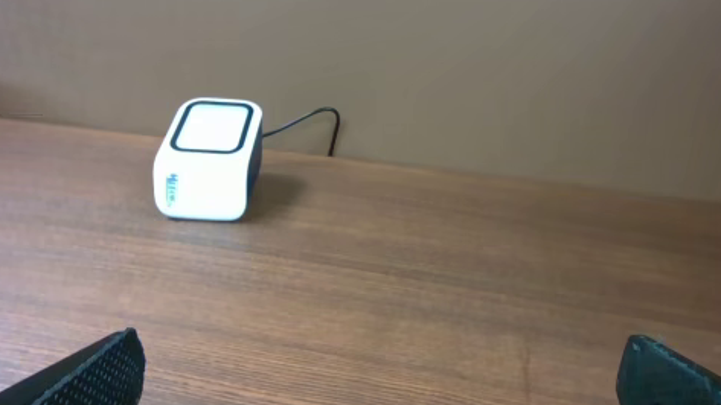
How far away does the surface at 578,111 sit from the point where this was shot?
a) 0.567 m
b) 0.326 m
a)
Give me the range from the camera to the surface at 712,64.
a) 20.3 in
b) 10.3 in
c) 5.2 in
a)
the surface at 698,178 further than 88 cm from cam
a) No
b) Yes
a)
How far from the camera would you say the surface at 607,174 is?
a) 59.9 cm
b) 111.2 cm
a)
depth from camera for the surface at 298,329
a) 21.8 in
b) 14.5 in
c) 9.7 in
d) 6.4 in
b)
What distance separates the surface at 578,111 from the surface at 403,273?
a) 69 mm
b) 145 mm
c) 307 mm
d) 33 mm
c)
